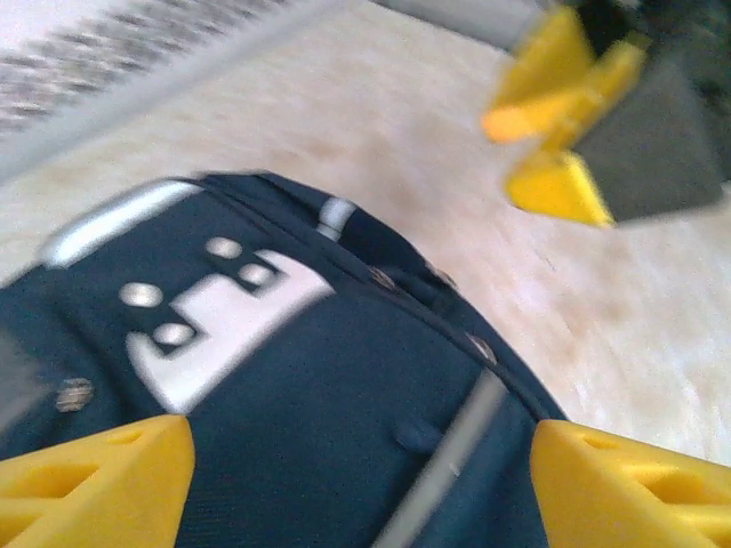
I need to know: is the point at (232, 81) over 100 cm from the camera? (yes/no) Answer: no
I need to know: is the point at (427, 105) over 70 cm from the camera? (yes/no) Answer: no
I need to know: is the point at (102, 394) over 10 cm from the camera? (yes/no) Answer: yes
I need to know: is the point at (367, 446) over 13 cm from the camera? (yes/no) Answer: yes
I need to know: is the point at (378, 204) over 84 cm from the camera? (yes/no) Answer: no
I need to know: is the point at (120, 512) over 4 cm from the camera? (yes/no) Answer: yes
